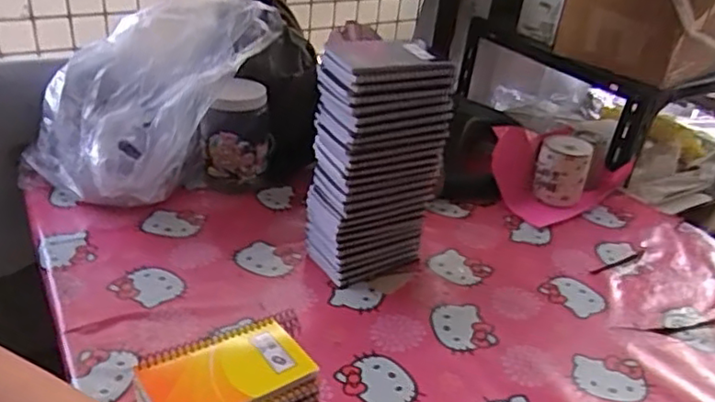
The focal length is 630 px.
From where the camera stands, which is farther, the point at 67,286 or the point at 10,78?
the point at 10,78

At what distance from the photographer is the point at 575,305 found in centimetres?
81.4

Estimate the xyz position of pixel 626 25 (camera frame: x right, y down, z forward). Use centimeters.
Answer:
(45.3, -29.5, 107.9)

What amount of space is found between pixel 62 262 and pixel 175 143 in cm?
21.8

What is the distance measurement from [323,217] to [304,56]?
1.150 ft

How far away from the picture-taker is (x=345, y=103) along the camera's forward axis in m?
0.706

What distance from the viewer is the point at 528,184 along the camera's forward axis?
3.457 ft

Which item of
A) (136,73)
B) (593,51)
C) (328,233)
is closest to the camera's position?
(328,233)

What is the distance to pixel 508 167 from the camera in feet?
3.492

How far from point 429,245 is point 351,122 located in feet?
0.968

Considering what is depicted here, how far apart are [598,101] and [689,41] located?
2.283ft

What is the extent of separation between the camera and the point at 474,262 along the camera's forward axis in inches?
34.30

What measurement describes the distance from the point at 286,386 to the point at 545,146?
2.209 feet

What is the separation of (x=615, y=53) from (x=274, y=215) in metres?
0.708

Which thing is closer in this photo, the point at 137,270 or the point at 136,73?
the point at 137,270

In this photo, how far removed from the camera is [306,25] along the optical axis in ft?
4.066

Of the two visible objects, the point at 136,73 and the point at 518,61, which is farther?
the point at 518,61

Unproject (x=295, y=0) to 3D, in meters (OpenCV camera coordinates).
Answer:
(-0.118, -0.381, 1.216)

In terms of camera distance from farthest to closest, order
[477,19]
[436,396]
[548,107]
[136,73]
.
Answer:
[548,107]
[477,19]
[136,73]
[436,396]

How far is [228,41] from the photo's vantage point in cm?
95.2

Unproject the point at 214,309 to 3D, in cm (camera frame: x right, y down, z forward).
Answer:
(-17.0, 13.0, 75.0)

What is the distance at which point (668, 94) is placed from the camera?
1066 mm

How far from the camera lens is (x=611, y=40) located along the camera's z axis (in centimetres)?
113.9
